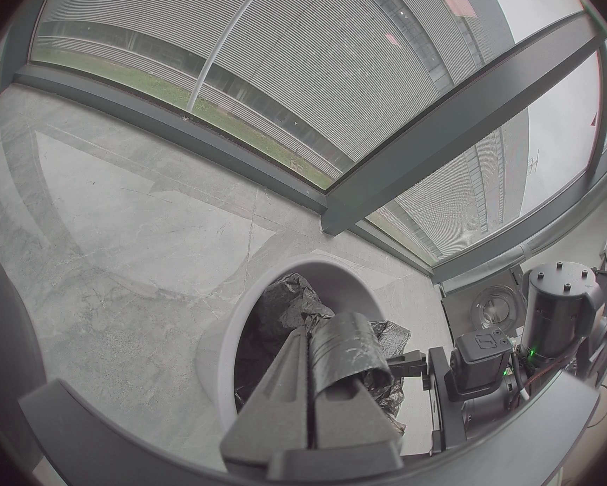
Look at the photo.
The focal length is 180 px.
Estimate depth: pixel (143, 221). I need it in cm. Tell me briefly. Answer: Looking through the camera, pixel (143, 221) is about 28.3 cm away.
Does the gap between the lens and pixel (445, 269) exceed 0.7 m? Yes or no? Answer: yes
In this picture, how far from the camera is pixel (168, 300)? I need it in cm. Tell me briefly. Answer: Measured from the camera, pixel (168, 300) is 26.5 cm away.
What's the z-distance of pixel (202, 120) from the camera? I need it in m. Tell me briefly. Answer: Relative to the camera, pixel (202, 120) sits at a depth of 0.423 m.
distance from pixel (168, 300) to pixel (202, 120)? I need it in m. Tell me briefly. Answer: The estimated distance from pixel (202, 120) to pixel (168, 300) is 0.484 m.
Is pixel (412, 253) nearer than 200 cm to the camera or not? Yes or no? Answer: yes
